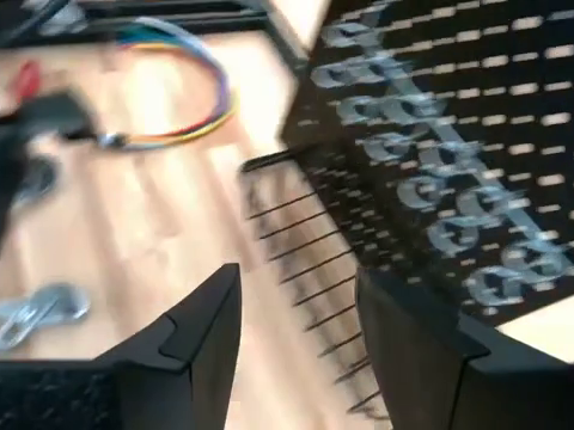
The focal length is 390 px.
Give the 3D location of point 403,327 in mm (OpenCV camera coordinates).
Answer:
(23, 22, 78)

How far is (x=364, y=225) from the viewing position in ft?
1.313

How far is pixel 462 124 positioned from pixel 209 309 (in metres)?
0.255

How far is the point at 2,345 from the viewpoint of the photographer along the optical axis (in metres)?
0.307

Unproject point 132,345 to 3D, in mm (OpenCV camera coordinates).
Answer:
(-25, 21, 61)

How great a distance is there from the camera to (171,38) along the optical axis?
1.846 feet

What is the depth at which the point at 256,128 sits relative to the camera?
529 millimetres

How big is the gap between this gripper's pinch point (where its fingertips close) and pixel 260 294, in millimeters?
305

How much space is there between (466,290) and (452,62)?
0.171 metres

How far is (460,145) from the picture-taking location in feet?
0.916

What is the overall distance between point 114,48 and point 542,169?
54.4cm

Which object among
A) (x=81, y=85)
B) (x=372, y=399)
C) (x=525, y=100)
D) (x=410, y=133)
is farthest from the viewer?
(x=81, y=85)

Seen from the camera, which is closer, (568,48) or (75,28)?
(568,48)

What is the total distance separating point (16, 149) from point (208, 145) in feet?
0.881

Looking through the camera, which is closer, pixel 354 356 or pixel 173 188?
pixel 354 356

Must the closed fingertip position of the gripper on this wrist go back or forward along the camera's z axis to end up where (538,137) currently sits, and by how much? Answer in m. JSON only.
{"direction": "forward", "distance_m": 0.125}

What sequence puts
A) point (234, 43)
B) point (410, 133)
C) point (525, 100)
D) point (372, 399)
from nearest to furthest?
1. point (525, 100)
2. point (410, 133)
3. point (372, 399)
4. point (234, 43)

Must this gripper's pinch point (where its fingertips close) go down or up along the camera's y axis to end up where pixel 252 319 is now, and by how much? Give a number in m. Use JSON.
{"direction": "down", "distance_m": 0.087}

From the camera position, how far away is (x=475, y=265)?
0.977 feet

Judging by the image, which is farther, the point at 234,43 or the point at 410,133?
the point at 234,43

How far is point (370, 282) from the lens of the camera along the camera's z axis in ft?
0.305

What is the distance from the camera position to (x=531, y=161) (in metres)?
0.241

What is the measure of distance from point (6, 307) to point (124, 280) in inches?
4.01

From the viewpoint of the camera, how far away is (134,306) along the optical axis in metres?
0.364

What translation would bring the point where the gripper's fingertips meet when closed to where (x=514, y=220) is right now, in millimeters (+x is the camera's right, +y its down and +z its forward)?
(145, -15, 151)

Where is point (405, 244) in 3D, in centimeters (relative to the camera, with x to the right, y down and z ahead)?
(10.7, 2.6, 35.5)

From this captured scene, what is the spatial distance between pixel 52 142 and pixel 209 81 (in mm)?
230
